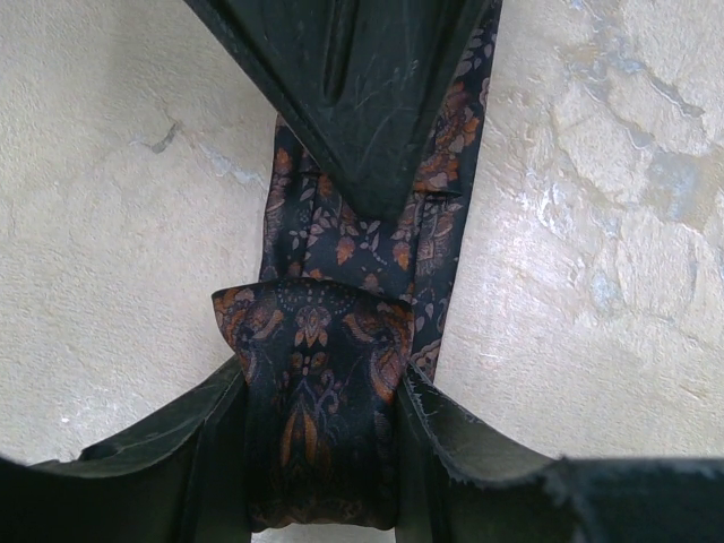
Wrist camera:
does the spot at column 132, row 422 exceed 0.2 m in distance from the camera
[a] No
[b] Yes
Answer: [a] No
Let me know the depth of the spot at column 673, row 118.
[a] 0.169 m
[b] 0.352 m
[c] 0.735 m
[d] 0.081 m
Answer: [a] 0.169 m
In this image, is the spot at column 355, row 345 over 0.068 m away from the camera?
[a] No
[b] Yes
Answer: [b] Yes
